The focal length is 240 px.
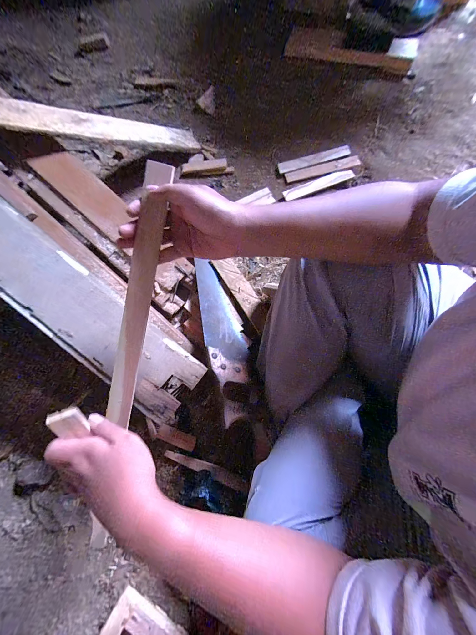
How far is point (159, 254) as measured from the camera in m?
0.345

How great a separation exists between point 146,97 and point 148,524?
1.111 meters

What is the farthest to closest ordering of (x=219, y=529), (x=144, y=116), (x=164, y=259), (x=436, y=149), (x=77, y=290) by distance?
(x=144, y=116) > (x=436, y=149) > (x=77, y=290) > (x=164, y=259) > (x=219, y=529)

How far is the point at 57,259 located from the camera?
0.462 metres

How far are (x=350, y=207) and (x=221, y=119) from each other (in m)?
0.721

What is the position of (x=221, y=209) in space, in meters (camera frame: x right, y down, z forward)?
(-0.020, -0.131, 0.290)

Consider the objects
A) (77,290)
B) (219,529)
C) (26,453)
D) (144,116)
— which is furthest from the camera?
(144,116)

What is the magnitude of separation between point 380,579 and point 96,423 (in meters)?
0.348

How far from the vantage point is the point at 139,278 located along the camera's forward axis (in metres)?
0.344

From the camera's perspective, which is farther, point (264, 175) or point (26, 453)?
point (264, 175)

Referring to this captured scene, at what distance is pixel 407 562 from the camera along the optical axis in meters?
0.233

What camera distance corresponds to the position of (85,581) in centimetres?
50.6

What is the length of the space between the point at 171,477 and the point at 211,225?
1.742 ft

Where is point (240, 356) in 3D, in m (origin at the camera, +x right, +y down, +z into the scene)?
(0.007, 0.087, 0.528)

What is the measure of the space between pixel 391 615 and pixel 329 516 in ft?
0.403

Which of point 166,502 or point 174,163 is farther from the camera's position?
point 174,163

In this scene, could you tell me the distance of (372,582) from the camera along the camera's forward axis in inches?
8.73

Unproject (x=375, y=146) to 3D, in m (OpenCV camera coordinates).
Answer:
(0.404, -0.503, 0.701)

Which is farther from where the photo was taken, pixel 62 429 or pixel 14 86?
pixel 14 86

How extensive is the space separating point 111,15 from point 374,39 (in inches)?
36.87

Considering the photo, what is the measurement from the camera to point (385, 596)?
0.211 meters

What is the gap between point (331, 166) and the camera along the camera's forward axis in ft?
2.311

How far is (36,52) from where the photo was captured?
78.0cm
